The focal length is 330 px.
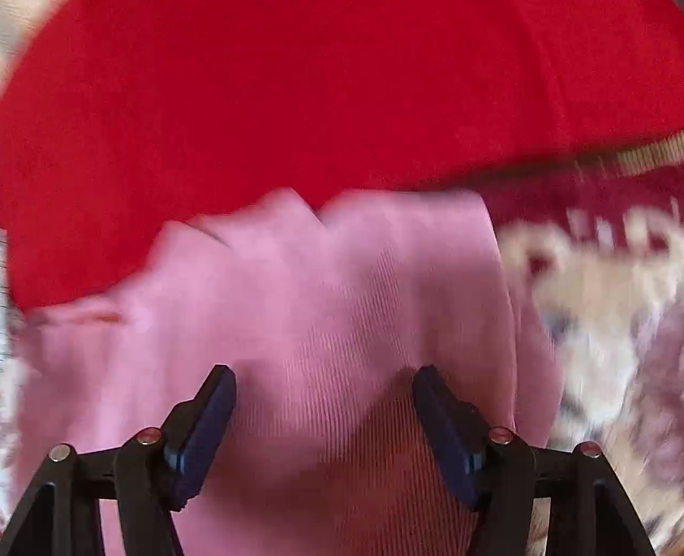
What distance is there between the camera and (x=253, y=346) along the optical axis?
5.30 inches

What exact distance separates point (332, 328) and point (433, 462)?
6.3 centimetres

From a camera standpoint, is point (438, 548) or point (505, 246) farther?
point (505, 246)

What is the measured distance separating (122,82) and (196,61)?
0.115 metres

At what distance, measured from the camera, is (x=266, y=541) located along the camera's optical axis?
84 mm

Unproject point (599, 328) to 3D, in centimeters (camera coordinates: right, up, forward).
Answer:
(13.3, -2.5, 13.0)

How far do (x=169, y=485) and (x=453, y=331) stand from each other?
0.333 feet

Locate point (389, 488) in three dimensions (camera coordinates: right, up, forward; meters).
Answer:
(0.016, -0.067, 0.089)

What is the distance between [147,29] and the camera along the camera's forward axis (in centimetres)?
24.2

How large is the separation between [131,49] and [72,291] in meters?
0.363

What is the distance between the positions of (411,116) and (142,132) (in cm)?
28.1

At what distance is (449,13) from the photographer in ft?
0.624

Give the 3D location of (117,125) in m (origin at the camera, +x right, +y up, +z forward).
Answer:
(-0.262, 0.183, 0.291)

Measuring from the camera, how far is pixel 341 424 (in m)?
0.106

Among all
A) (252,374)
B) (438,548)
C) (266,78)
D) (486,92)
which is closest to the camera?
(438,548)

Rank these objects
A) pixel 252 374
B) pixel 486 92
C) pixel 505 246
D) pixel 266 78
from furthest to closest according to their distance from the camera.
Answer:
pixel 266 78 > pixel 486 92 > pixel 505 246 > pixel 252 374

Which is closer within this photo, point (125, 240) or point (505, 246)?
point (505, 246)

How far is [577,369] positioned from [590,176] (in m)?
0.158

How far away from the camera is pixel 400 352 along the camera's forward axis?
4.55 inches

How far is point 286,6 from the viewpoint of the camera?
0.217 metres

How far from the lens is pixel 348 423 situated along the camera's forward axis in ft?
0.347

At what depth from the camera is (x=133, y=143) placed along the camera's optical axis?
295mm

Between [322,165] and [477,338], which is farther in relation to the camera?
[322,165]
